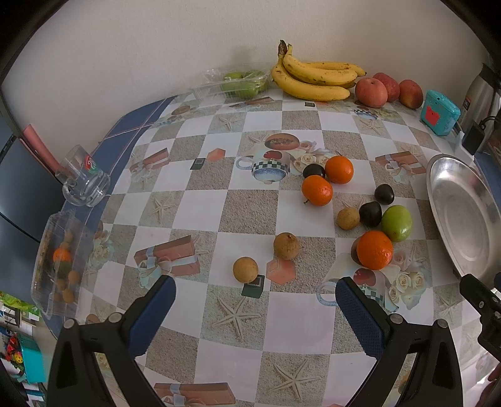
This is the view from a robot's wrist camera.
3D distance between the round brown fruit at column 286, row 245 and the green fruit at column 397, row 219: 11.9 centimetres
